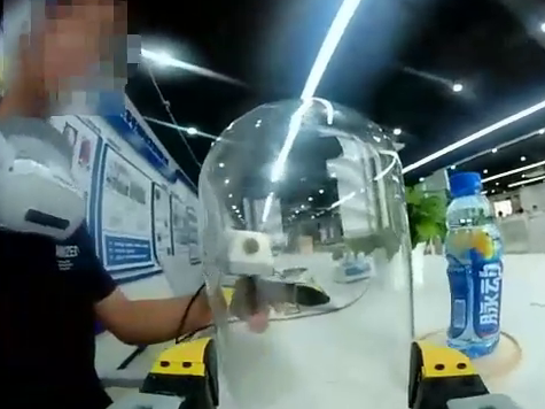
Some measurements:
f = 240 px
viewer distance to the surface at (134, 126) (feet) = 7.9
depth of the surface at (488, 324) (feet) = 0.5
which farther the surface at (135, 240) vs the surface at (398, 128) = surface at (398, 128)
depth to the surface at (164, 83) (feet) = 8.8
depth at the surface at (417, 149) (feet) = 12.8
